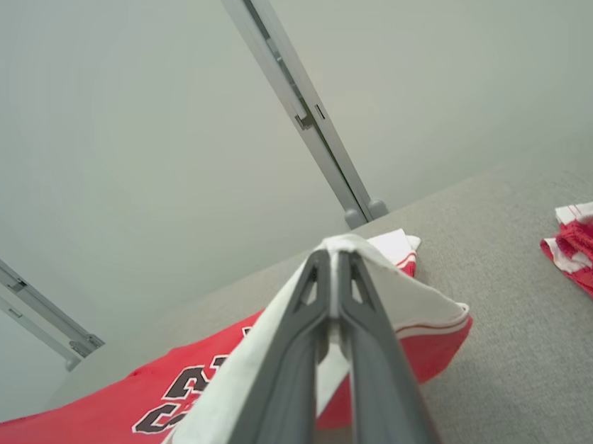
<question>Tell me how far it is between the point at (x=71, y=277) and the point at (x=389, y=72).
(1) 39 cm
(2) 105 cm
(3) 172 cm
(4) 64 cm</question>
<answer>(2) 105 cm</answer>
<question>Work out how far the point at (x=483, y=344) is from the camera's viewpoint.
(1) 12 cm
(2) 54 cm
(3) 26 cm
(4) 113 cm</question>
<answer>(3) 26 cm</answer>
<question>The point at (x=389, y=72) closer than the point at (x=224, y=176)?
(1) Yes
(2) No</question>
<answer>(1) Yes</answer>
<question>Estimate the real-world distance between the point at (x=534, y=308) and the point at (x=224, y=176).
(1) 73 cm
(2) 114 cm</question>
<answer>(1) 73 cm</answer>
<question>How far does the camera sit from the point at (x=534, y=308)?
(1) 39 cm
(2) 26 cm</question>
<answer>(2) 26 cm</answer>
